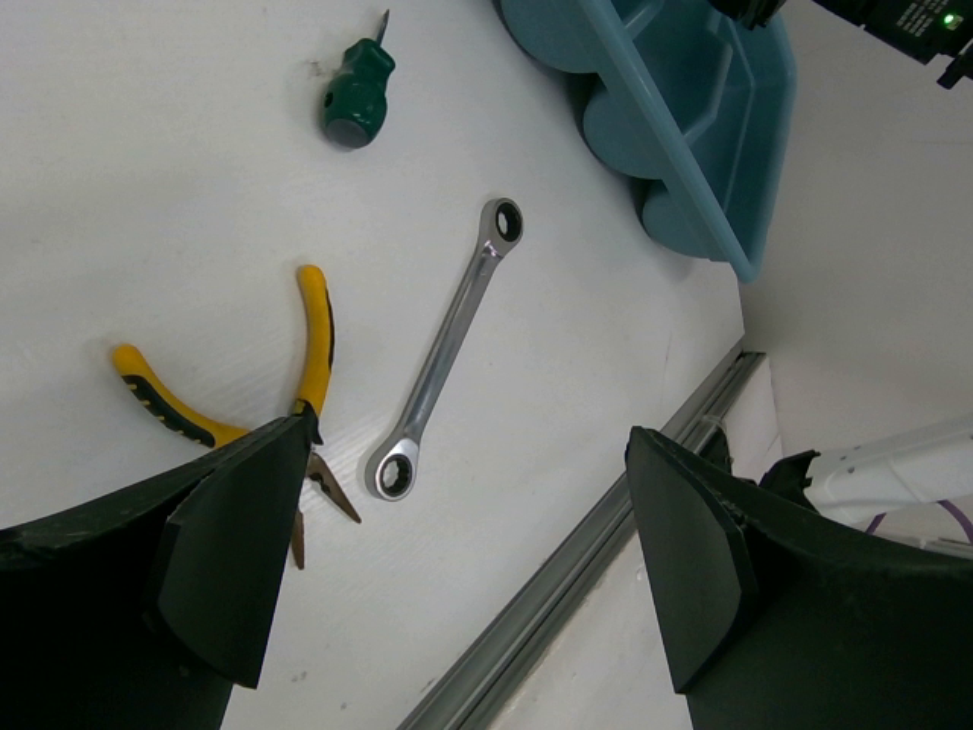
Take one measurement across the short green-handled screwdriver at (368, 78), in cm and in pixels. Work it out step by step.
Actual size ≈ 2.7 cm
Endpoints: (338, 71), (386, 83)
Size in pixels = √((386 − 338)² + (83 − 71)²) = 49 px
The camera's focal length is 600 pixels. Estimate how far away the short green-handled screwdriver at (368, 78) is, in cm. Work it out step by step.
Distance = focal length × actual size ÷ size in pixels = 600 × 2.7 ÷ 49 = 33.1 cm
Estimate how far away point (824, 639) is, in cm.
6.1
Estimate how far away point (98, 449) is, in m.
0.254
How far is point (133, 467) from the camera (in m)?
0.264
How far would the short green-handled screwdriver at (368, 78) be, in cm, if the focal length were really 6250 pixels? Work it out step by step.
Distance = focal length × actual size ÷ size in pixels = 6250 × 2.7 ÷ 49 = 344.4 cm
